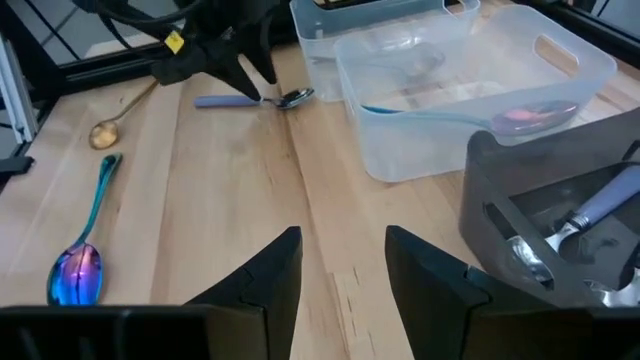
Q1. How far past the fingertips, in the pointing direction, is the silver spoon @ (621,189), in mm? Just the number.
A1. 128

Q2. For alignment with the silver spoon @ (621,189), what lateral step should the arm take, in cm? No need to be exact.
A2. 22 to the right

